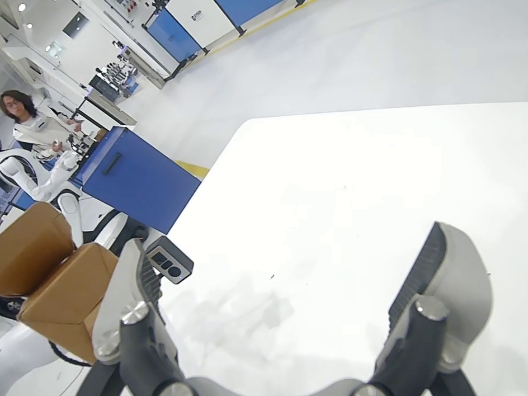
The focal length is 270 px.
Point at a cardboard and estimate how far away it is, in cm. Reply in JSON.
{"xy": [62, 310], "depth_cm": 21.5}
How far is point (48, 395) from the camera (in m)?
2.38
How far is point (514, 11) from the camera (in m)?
1.26
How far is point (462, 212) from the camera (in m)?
0.34
